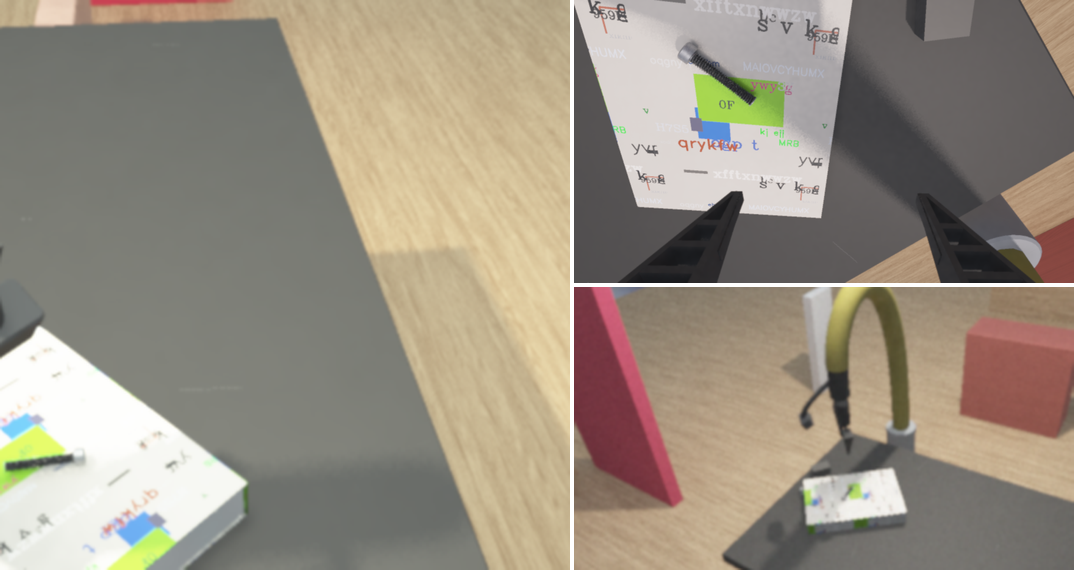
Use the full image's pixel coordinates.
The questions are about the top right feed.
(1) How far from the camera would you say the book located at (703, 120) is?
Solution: 214 mm.
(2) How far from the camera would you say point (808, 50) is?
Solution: 189 mm.
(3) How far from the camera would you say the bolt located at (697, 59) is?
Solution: 182 mm.
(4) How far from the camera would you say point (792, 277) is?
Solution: 373 mm.
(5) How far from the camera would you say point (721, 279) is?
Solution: 373 mm.
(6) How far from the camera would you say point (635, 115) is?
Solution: 211 mm.
